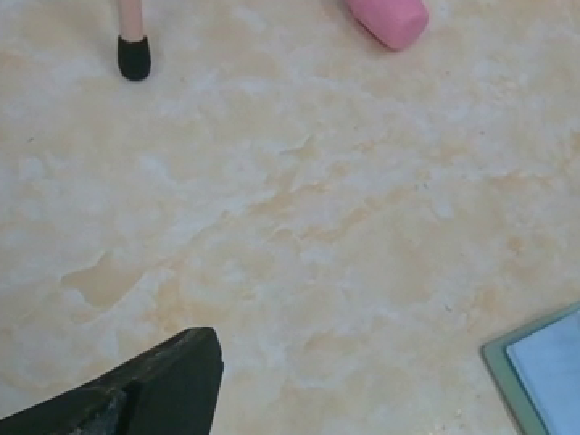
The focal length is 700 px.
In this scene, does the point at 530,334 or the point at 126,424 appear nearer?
the point at 126,424

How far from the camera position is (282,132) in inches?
18.43

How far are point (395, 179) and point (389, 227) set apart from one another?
0.121 ft

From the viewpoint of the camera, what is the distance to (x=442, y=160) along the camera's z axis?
480 mm

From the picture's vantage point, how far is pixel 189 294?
41.1cm

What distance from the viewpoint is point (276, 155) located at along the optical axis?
1.510 ft

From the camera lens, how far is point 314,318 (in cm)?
41.5

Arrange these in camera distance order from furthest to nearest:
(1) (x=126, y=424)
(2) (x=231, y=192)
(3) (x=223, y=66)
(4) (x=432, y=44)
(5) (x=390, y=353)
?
(4) (x=432, y=44), (3) (x=223, y=66), (2) (x=231, y=192), (5) (x=390, y=353), (1) (x=126, y=424)

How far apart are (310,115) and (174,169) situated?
0.098m

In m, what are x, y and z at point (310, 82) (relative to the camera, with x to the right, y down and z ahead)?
(0.016, -0.092, 0.489)

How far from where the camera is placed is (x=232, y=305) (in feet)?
1.350

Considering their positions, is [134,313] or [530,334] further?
[530,334]

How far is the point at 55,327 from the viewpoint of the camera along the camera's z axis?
392 mm

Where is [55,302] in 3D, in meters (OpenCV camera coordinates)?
(-0.123, 0.046, 0.398)

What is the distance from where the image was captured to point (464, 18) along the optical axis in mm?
543

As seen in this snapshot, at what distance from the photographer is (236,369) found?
1.298 ft

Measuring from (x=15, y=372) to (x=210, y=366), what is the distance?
26.6cm

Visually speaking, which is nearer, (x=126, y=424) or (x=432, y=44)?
(x=126, y=424)

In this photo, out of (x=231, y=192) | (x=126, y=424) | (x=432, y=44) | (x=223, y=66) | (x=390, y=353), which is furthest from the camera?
(x=432, y=44)

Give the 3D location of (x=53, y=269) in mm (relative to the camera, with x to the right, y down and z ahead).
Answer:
(-126, 29, 405)

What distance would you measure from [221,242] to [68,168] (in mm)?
97

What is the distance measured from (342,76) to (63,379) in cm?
26.6

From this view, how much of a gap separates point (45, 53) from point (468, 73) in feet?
0.939
